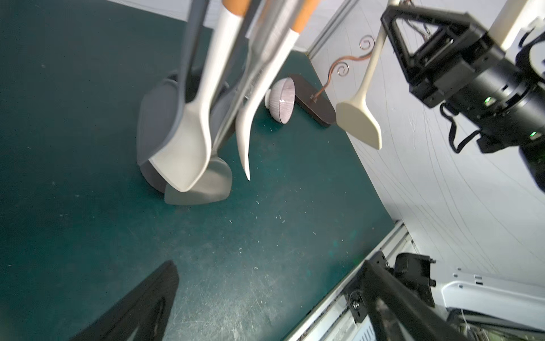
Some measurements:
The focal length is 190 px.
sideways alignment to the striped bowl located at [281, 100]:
Right 30 mm.
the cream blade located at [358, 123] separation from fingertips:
267 mm.
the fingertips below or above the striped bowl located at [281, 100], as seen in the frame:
Below.
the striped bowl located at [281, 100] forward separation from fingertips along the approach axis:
437 mm.
